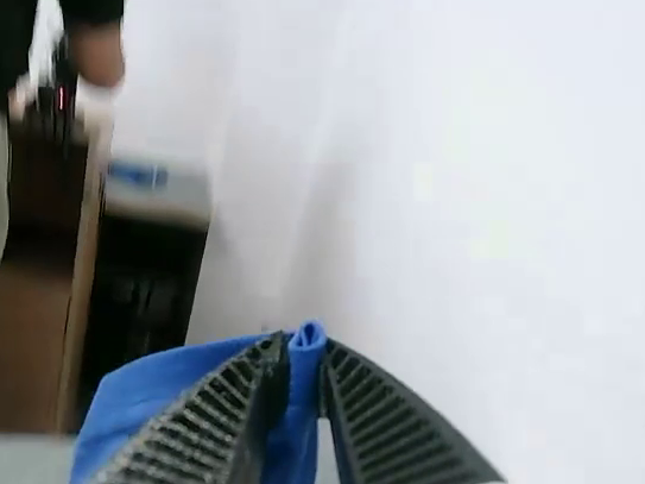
camera range to the spot at pixel (351,225):
1.1 m
the spot at pixel (481,202) distance to camera:
0.7 m
less depth (the spot at pixel (441,313) vs the spot at pixel (248,247)):
the spot at pixel (441,313)
